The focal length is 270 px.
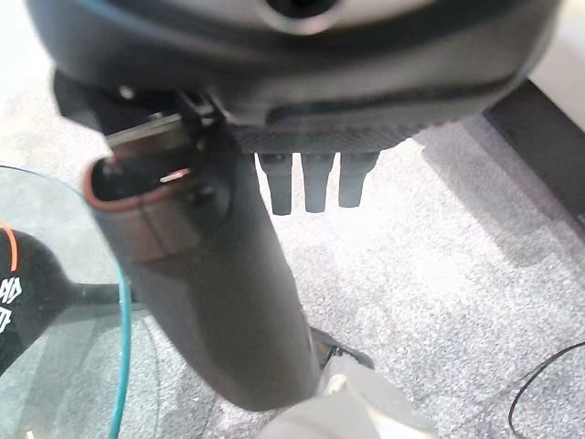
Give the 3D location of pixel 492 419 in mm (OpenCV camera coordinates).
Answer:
(332, 313, 447)

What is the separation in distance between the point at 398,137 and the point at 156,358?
627 mm

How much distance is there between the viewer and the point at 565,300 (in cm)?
47.6

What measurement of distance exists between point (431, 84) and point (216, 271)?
5.9 cm

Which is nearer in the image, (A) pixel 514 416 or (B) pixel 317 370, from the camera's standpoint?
(B) pixel 317 370

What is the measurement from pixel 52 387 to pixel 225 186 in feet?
2.516

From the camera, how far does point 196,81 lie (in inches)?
1.91

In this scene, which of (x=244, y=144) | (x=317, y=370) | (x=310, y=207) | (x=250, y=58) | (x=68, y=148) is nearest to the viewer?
(x=250, y=58)

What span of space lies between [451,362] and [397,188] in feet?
1.099

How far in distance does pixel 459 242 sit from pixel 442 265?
0.056 metres

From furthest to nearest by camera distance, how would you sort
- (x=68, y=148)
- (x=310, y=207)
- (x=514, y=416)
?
1. (x=68, y=148)
2. (x=514, y=416)
3. (x=310, y=207)

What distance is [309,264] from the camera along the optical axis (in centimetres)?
55.4

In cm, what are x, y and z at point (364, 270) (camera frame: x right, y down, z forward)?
(14.3, 8.0, 53.6)

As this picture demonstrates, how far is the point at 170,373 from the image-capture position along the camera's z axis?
53.5 cm

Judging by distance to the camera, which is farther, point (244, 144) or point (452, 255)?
point (452, 255)

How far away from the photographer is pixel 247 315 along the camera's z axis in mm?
74

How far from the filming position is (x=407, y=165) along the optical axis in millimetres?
583

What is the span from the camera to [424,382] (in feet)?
1.554

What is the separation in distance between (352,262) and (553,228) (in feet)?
1.246

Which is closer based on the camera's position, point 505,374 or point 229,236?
point 229,236

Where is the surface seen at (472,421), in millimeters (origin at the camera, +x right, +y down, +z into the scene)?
(301, 318, 451)

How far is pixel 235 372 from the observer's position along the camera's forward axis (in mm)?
82

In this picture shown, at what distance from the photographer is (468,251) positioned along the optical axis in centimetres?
52.0
